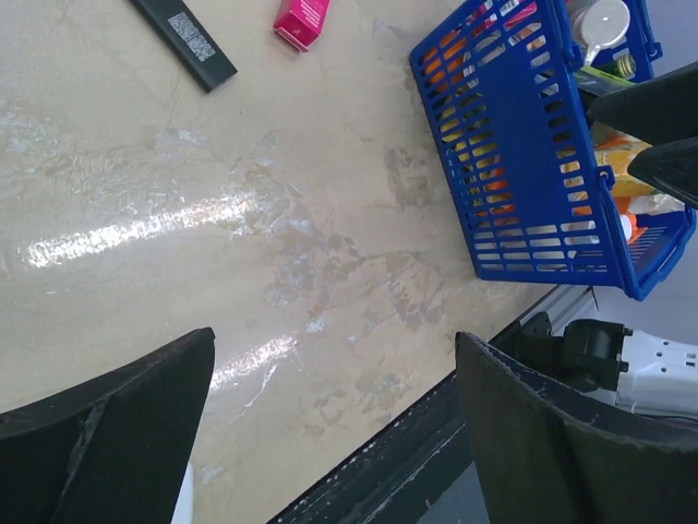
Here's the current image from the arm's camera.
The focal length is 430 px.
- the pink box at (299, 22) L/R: Left
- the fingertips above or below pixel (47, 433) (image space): Above
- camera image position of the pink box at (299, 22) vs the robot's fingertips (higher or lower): Higher
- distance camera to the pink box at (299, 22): 42.2cm
